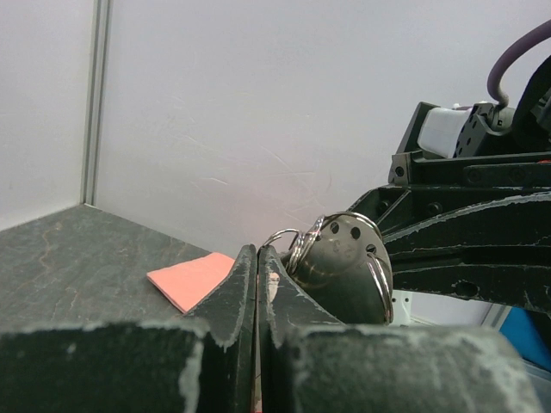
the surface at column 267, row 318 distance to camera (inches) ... 3
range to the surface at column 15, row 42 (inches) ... 27
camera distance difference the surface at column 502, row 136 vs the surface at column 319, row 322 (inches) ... 7
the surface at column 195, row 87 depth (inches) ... 33
